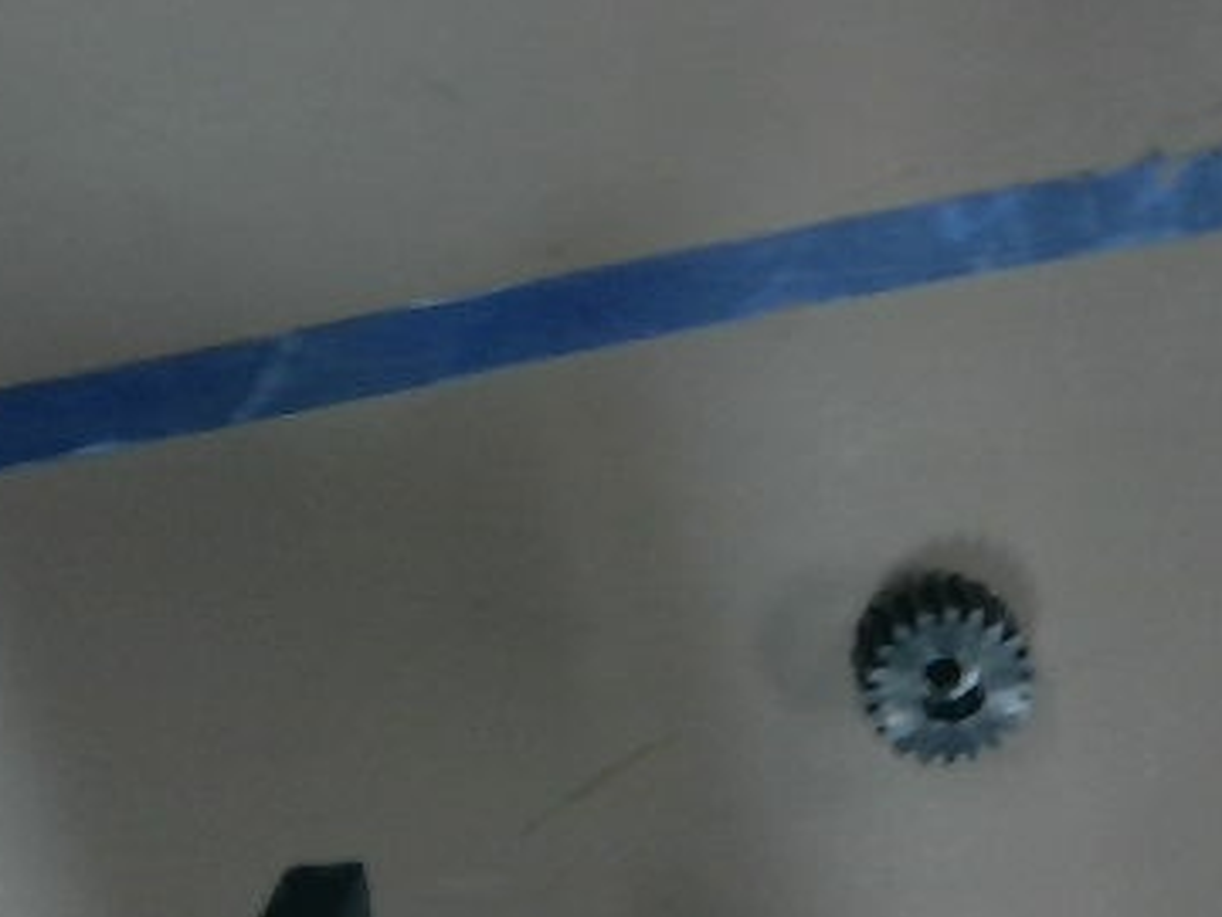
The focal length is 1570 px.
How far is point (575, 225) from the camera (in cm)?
17.8
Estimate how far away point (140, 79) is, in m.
0.170
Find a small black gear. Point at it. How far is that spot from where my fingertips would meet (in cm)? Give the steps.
Where the fingertips would meet: at (840, 888), depth ≈ 16.0 cm
Small black gear: at (938, 643), depth ≈ 19.3 cm
Ahead = object depth - fingertip depth = 19.3 - 16.0 = 3.3 cm
Right of the fingertips ≈ 1.5 cm
Down from the fingertips ≈ -1.8 cm
Distance = √(ahead² + right² + down²) = √(3.3² + 1.5² + (-1.8)²) = 4.0 cm
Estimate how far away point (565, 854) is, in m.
0.199
